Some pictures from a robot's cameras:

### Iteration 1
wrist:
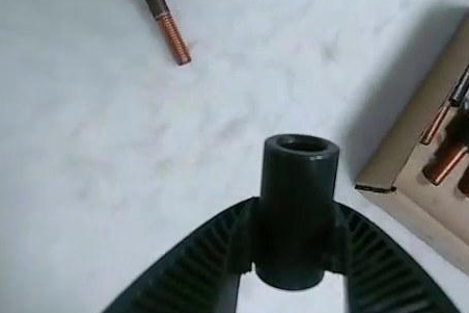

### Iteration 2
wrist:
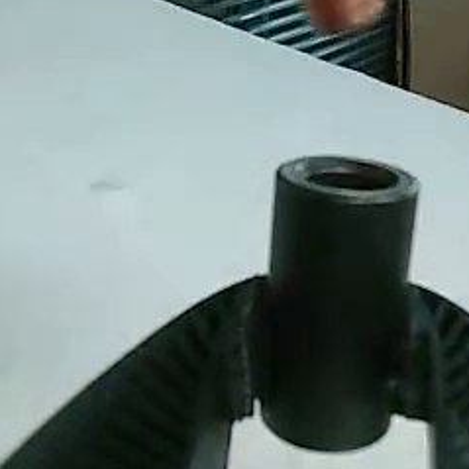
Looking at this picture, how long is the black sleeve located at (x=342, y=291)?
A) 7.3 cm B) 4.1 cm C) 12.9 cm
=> B
